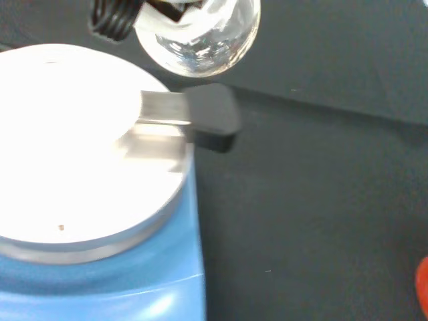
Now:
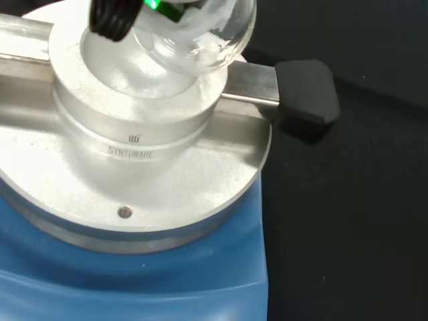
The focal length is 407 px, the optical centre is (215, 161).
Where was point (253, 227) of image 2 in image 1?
[189, 229]
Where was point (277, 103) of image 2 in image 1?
[189, 122]
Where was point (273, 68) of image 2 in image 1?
[184, 93]
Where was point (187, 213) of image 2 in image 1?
[120, 221]
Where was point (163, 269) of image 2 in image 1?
[108, 273]
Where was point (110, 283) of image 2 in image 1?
[62, 290]
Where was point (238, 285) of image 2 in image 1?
[176, 279]
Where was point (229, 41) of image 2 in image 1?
moved
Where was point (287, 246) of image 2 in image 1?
[233, 246]
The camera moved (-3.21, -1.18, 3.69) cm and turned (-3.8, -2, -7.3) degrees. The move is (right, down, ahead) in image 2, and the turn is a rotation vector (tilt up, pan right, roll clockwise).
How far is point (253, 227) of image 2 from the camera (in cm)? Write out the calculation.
In image 1: (189, 229)
Lens distortion: small
Without the rotation = (189, 229) rotated by (3.8, 2, 7.3) degrees = (197, 199)
Shift in x = 197 - 253 = -56 px
Pixels from centre = 197 - 215 = -18 px
Depth = (focal length * move right - pixels from centre * move ahead) / shift = (407 * (-3.21) - (-18) * 3.69) / (-56) = (-1306.47 - (-66.42)) / (-56) = -1240.05 / (-56) = 22.1 cm
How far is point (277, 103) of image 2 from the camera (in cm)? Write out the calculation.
In image 1: (189, 122)
Lens distortion: small
Without the rotation = (189, 122) rotated by (3.8, 2, 7.3) degrees = (210, 93)
Shift in x = 210 - 277 = -67 px
Pixels from centre = 210 - 215 = -5 px
Depth = (focal length * move right - pixels from centre * move ahead) / shift = (407 * (-3.21) - (-5) * 3.69) / (-67) = (-1306.47 - (-18.45)) / (-67) = -1288.02 / (-67) = 19.2 cm
